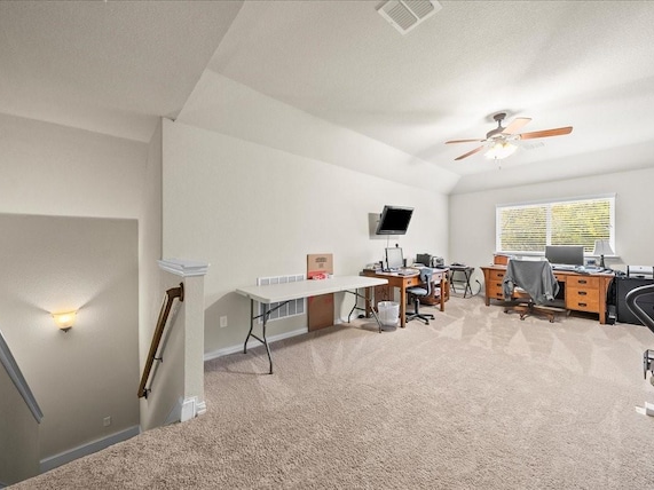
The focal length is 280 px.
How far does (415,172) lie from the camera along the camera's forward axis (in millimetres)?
5145

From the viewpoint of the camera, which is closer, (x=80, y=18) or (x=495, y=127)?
(x=80, y=18)

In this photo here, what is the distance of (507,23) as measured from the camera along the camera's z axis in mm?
1876

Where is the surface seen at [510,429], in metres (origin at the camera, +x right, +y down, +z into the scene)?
(1.20, 1.20, 1.77)

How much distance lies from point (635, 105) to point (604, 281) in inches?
92.1

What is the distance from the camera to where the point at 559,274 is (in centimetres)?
427

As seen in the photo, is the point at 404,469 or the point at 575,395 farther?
the point at 575,395

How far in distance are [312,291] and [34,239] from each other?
361cm

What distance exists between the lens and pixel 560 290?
183 inches

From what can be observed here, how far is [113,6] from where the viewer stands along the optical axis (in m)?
1.70

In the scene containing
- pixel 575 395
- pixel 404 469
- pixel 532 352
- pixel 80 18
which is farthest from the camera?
pixel 532 352

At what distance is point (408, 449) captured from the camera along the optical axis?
1.64 m

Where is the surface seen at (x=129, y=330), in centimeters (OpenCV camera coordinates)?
(-298, 130, 438)

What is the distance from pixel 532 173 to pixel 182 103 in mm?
5791

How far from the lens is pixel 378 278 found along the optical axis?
13.5 ft

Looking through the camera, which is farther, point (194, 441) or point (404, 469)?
point (194, 441)

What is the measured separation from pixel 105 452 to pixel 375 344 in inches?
97.8

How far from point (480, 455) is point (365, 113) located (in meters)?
3.26

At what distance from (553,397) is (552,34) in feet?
8.96

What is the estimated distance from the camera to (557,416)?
74.4 inches

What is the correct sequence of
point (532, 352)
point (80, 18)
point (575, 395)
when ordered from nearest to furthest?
1. point (80, 18)
2. point (575, 395)
3. point (532, 352)

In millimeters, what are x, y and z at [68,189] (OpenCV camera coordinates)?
(-3090, -667, 3482)

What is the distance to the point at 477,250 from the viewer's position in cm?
616
